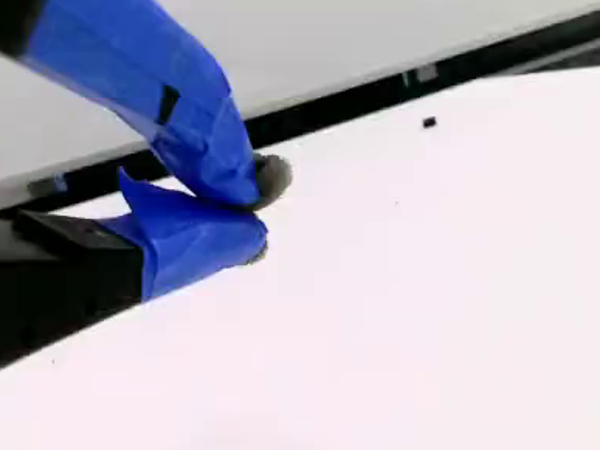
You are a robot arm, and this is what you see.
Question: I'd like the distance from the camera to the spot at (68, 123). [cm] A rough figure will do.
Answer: Close to 99 cm.

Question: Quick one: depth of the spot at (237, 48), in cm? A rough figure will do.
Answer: It's 101 cm away.

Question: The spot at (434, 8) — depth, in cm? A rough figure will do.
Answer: I'd estimate 106 cm.

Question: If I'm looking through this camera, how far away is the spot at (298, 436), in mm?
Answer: Estimated at 215 mm.

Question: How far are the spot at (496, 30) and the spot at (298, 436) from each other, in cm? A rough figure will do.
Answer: Approximately 103 cm.

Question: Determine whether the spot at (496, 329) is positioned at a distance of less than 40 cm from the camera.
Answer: Yes.

